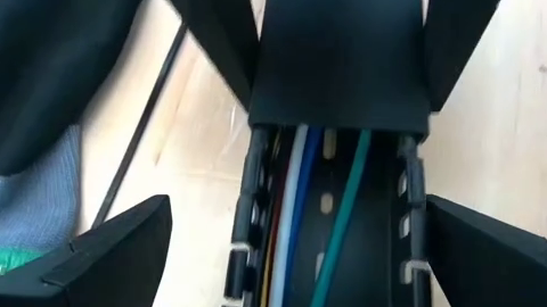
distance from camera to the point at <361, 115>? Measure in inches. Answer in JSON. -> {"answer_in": 3.9}
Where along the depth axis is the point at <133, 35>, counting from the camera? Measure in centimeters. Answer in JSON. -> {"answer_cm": 18.9}
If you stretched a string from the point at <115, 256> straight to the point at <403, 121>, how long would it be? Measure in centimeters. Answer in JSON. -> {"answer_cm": 7.6}
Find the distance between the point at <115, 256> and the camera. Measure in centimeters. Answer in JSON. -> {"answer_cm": 7.1}
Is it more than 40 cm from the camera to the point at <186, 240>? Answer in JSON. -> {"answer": false}
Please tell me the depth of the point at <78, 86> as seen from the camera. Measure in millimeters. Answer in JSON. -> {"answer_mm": 166}
